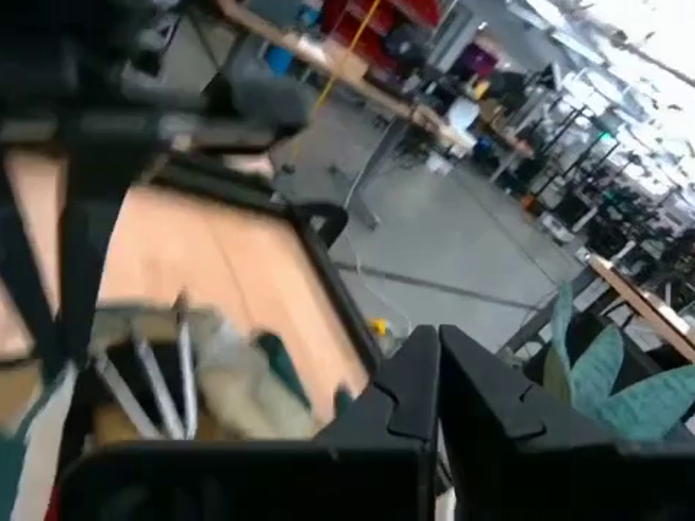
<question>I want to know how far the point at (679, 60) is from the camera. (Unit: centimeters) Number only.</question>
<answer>393.6</answer>
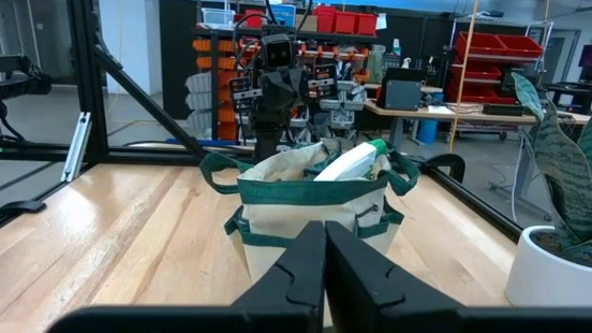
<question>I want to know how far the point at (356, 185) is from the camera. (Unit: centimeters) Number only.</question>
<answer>28.0</answer>
